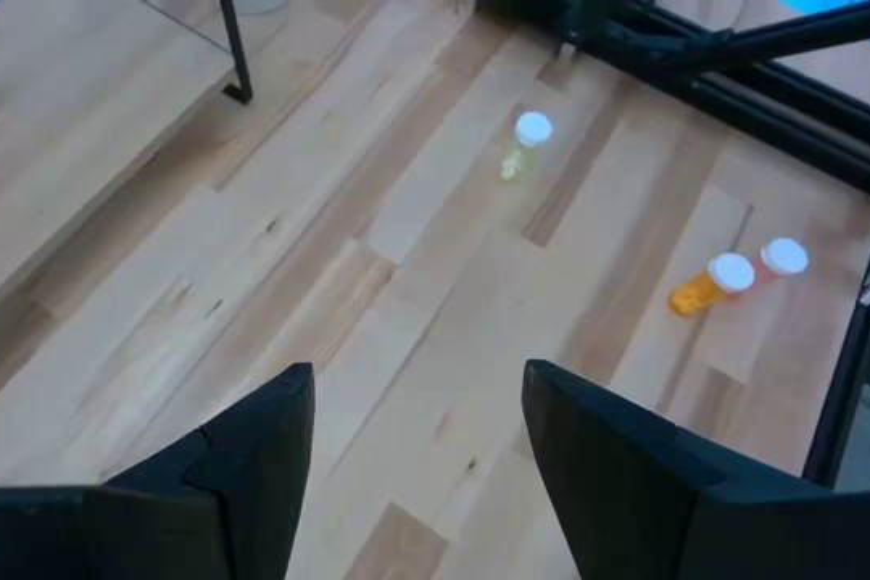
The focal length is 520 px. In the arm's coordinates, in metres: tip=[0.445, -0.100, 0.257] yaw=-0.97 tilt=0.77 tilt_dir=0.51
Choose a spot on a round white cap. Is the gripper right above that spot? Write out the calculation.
Round white cap: at (732, 273)
Where the gripper would land: (352, 480)
Offset right in the picture: about 0.250 m
Offset up in the picture: about 0.128 m
Picture right, in the arm's axes = (cos(yaw), sin(yaw)) = (cos(-0.97), sin(-0.97)) = (0.565, -0.825)
Picture up, in the arm's axes = (-sin(yaw), cos(yaw)) = (0.825, 0.565)
Move = offset right * picture right + offset up * picture up = 0.250 * (0.565, -0.825) + 0.128 * (0.825, 0.565) = (0.247, -0.134) m
Target = tip + move = (0.445, -0.100) + (0.247, -0.134) = (0.692, -0.234) m
Distance to move = sqrt(0.247^2 + (-0.134)^2) = 0.281 m
Lined up (within 0.02 m)? 0.281 >= 0.02, so no
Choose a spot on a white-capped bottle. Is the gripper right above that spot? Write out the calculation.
White-capped bottle: at (521, 161)
Where the gripper would land: (352, 480)
Offset right in the picture: about 0.140 m
Offset up in the picture: about 0.257 m
Picture right, in the arm's axes = (cos(yaw), sin(yaw)) = (cos(-0.97), sin(-0.97)) = (0.565, -0.825)
Picture up, in the arm's axes = (-sin(yaw), cos(yaw)) = (0.825, 0.565)
Move = offset right * picture right + offset up * picture up = 0.140 * (0.565, -0.825) + 0.257 * (0.825, 0.565) = (0.291, 0.030) m
Target = tip + move = (0.445, -0.100) + (0.291, 0.030) = (0.736, -0.070) m
Distance to move = sqrt(0.291^2 + 0.030^2) = 0.293 m
Lined up (within 0.02 m)? 0.293 >= 0.02, so no
